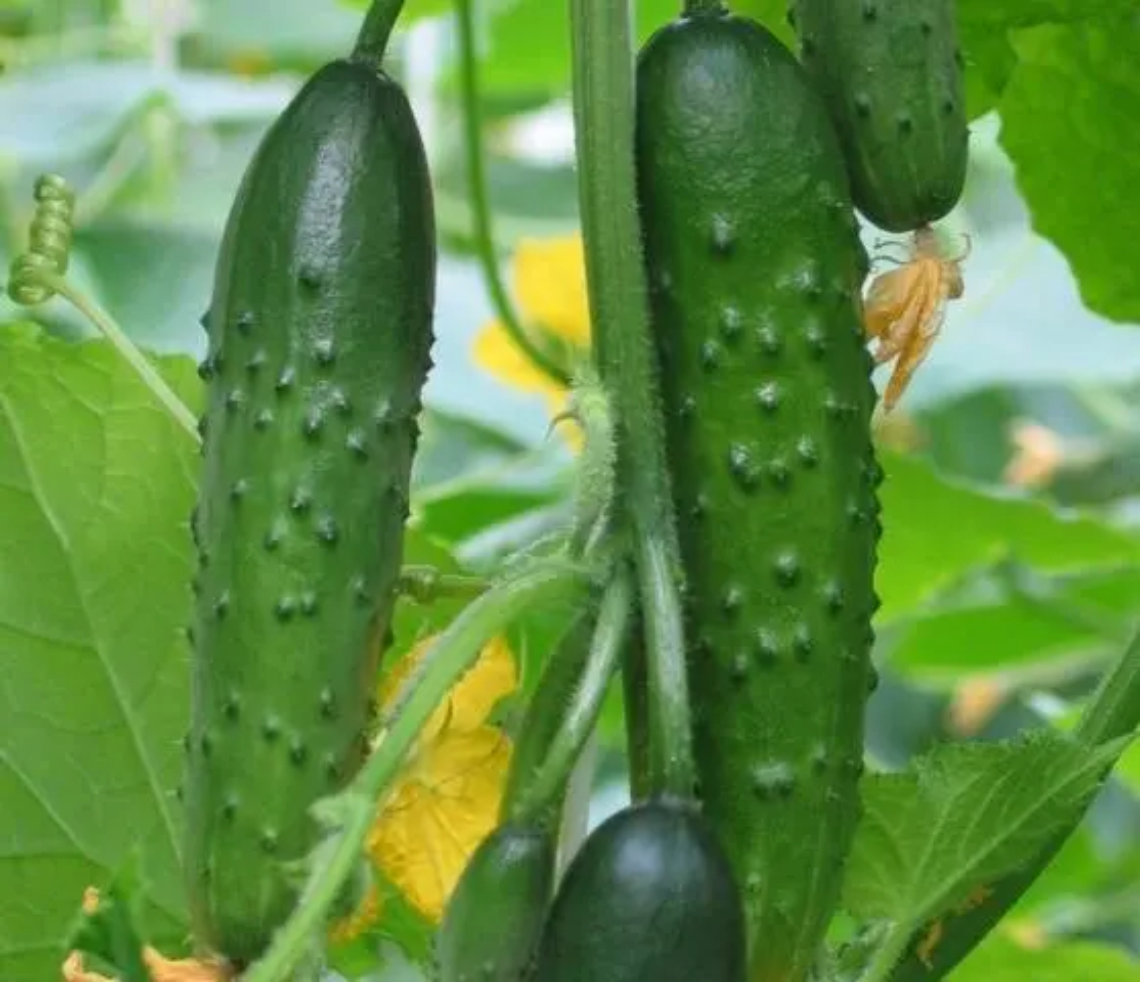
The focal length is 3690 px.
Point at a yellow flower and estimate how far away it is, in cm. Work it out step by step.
Location: (441, 788)
Edge pixels: (346, 940), (496, 639)
Size in pixels = √((496 − 346)² + (940 − 639)²) = 336 px
Physical size ≈ 4.7 cm
Depth = focal length × physical size ÷ size in pixels = 3690 × 4.7 ÷ 336 = 51.6 cm
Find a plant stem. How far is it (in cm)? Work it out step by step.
Location: (580, 702)
Edge pixels: (531, 819), (631, 577)
Size in pixels = √((631 − 531)² + (819 − 577)²) = 262 px
Physical size ≈ 3.3 cm
Depth = focal length × physical size ÷ size in pixels = 3690 × 3.3 ÷ 262 = 46.5 cm
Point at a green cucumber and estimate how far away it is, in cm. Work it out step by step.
Location: (301, 483)
Edge pixels: (240, 962), (363, 60)
Size in pixels = √((363 − 240)² + (962 − 60)²) = 910 px
Physical size ≈ 12.1 cm
Depth = focal length × physical size ÷ size in pixels = 3690 × 12.1 ÷ 910 = 49.1 cm
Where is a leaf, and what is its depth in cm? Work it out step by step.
Location: (965, 821)
Edge pixels: (846, 888), (1122, 741)
Size in pixels = √((1122 − 846)² + (888 − 741)²) = 313 px
Physical size ≈ 4.5 cm
Depth = focal length × physical size ÷ size in pixels = 3690 × 4.5 ÷ 313 = 53.1 cm
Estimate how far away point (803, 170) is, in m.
0.493
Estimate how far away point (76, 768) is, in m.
0.590
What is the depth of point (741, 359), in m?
0.494
